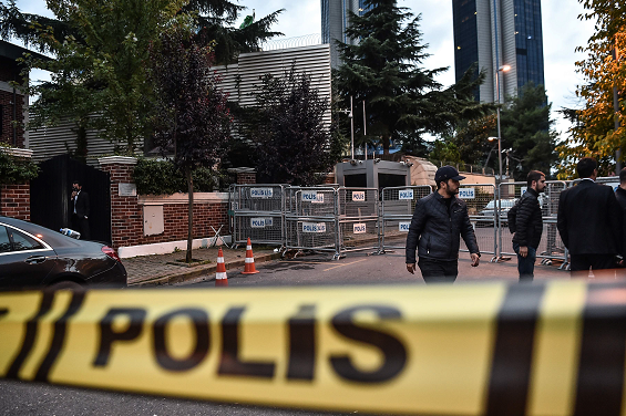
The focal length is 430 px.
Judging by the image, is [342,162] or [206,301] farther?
[342,162]

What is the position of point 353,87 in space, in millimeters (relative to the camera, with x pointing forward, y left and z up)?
(25062, -2417, 7073)

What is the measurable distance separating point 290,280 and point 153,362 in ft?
25.2

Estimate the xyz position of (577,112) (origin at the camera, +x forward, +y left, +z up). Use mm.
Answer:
(11705, -7298, 2643)

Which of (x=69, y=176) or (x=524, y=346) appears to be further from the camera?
(x=69, y=176)

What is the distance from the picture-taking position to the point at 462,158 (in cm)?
4805

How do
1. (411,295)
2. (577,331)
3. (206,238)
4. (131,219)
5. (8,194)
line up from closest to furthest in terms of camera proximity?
(577,331) < (411,295) < (8,194) < (131,219) < (206,238)

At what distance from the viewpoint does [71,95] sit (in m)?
14.5

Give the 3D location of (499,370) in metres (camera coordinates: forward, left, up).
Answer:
(1.02, -0.44, -0.39)

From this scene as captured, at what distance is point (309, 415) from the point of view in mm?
3283

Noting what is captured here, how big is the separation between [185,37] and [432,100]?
17.5 metres

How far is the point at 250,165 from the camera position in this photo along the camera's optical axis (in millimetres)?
20077

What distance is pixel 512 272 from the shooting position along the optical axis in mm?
9102

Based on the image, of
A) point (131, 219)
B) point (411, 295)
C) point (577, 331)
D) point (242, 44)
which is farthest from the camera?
point (242, 44)

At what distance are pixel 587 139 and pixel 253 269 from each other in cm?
926

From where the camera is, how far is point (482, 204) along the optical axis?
36.2 feet

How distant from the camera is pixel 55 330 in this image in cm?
156

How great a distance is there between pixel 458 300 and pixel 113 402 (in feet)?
11.1

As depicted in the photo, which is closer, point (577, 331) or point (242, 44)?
point (577, 331)

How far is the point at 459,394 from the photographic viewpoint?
3.47 feet

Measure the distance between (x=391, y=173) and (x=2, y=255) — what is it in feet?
60.2

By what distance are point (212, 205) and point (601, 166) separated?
12.3m

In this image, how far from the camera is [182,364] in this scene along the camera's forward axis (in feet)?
4.36
